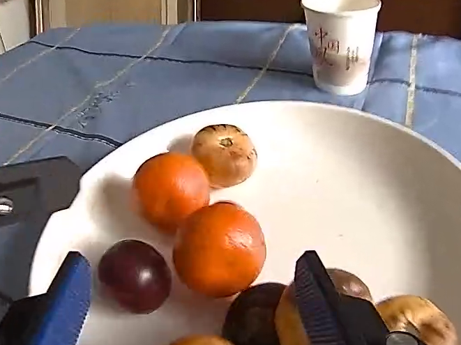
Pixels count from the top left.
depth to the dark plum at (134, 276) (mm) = 200
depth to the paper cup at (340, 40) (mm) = 352
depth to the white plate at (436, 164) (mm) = 241
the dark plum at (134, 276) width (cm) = 3.9
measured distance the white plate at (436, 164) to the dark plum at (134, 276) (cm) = 19.3
